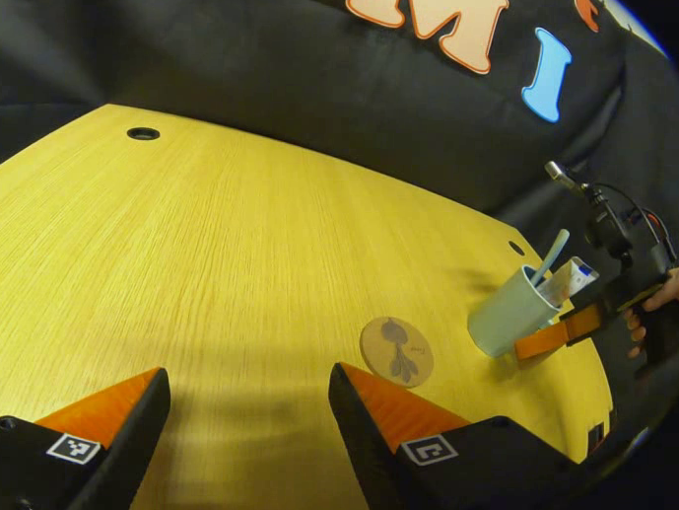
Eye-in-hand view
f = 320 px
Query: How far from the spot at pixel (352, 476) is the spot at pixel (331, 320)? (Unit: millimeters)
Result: 153
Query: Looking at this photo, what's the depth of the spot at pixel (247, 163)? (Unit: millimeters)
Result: 439
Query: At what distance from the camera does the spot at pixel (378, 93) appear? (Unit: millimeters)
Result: 529
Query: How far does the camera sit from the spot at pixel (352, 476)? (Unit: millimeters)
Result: 166
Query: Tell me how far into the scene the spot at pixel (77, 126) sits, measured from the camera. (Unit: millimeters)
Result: 320
